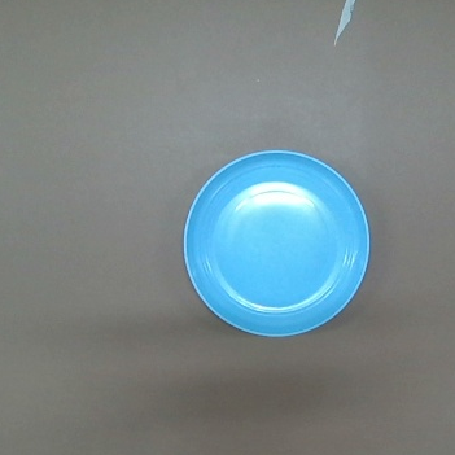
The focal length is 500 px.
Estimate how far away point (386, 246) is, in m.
0.564
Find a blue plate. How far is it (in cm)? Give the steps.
Position in the image: (278, 224)
Endpoints: (276, 151), (276, 336)
Size in pixels = 336 − 151 = 185 px
Physical size ≈ 20.0 cm
Depth = focal length × physical size ÷ size in pixels = 500 × 20.0 ÷ 185 = 54.1 cm
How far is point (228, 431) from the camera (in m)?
0.598
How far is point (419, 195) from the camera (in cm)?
55.5
